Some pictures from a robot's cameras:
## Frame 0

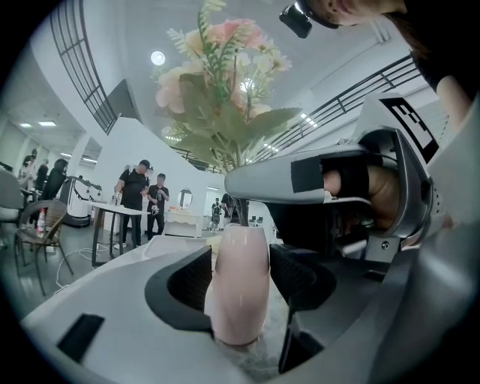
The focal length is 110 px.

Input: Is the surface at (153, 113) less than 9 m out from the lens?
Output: yes
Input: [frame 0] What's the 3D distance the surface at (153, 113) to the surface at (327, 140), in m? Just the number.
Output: 7.35
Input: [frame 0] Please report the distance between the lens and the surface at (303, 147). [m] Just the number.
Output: 2.29
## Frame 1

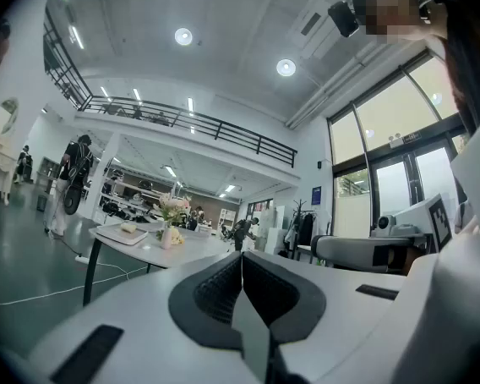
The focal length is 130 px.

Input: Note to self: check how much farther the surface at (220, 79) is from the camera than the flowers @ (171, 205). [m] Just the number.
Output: 2.58
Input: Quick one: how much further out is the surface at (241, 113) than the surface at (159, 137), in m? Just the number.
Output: 1.08
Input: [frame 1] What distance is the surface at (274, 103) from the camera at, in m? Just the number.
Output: 3.63
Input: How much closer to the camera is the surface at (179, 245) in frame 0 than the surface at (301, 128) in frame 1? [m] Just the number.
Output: 3.41
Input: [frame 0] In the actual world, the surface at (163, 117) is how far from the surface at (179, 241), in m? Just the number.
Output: 7.27
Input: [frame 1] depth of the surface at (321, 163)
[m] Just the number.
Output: 2.74
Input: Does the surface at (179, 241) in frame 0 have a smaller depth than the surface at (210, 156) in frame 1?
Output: yes
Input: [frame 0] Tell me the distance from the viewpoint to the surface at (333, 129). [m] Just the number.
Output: 1.60
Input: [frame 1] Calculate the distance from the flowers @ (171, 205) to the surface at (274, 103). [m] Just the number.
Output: 4.52
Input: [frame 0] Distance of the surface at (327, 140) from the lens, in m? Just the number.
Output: 1.76
